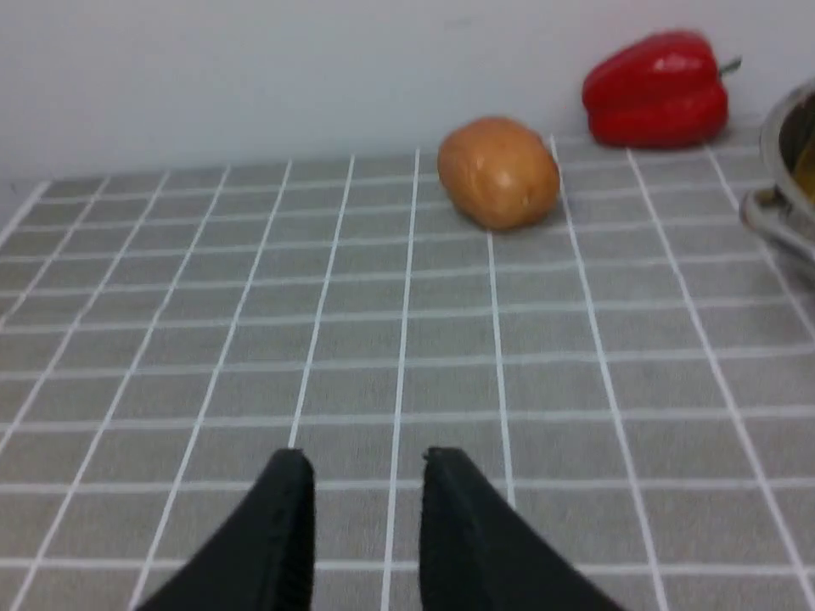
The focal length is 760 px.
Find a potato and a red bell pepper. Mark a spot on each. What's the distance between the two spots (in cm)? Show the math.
Potato: pixel (498, 173), depth ≈ 42.1 cm
Red bell pepper: pixel (658, 90), depth ≈ 47.4 cm
Difference in the image plane ≈ 12.4 cm
Depth difference = 47.4 - 42.1 = 5.3 cm
Total distance = √(difference in the image plane² + depth difference²) = √(12.4² + 5.3²) = 13.5 cm
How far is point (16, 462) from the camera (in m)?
0.343
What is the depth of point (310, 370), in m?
0.370
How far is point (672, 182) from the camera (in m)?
0.471
